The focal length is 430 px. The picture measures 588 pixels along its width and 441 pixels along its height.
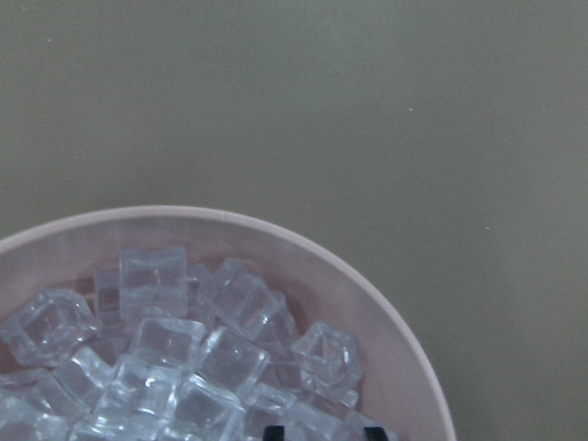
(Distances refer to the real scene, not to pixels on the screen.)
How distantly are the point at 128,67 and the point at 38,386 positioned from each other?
16.0 cm

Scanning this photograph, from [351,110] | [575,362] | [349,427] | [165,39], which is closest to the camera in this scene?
[349,427]

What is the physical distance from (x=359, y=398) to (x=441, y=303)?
105mm

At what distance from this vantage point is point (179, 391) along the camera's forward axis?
155 millimetres

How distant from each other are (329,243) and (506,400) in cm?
15.8

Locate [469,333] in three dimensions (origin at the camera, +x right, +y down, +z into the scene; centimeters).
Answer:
(11.2, 7.0, 27.2)

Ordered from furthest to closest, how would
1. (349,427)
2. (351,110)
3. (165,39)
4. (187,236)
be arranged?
(351,110)
(165,39)
(349,427)
(187,236)

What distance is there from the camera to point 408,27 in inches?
11.08

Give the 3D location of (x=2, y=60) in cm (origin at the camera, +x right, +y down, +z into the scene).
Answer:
(-14.4, -8.0, 20.9)

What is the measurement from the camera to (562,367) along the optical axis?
0.291m

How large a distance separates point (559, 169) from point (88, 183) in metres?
0.310

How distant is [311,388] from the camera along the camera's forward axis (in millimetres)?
183

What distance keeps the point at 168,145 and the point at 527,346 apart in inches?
10.28

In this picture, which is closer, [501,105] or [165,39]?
[165,39]

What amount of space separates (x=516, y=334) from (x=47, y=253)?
0.908 ft

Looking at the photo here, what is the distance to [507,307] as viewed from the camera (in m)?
0.282

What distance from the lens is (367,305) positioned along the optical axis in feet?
0.532

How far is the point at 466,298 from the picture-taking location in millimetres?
273

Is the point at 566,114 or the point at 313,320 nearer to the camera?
the point at 313,320

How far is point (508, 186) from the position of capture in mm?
292

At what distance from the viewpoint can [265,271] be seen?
175mm

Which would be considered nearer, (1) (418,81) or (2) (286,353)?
(2) (286,353)

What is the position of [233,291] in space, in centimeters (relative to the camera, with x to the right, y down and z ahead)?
(-2.4, 2.8, 17.2)
